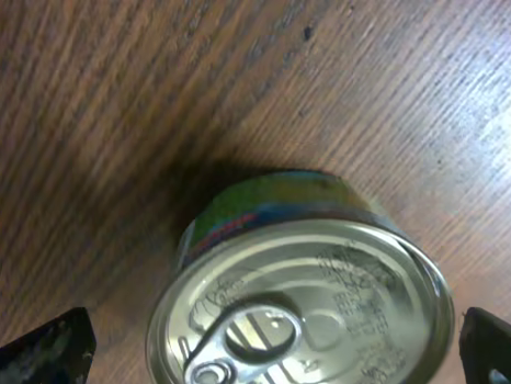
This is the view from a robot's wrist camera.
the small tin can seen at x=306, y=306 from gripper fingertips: 1.3 centimetres
